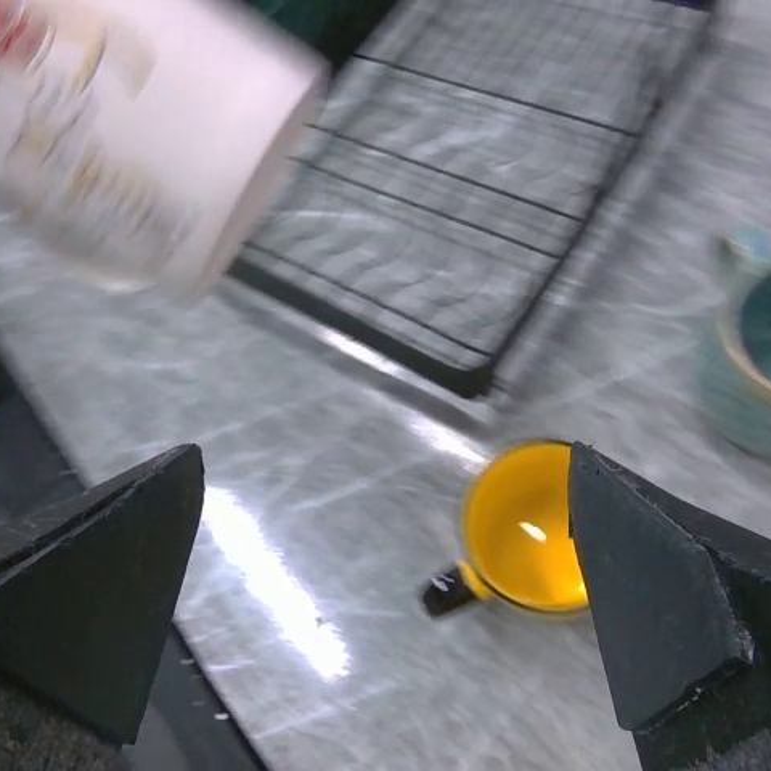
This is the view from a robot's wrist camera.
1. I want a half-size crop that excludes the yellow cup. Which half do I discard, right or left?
right
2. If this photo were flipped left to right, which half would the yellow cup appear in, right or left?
left
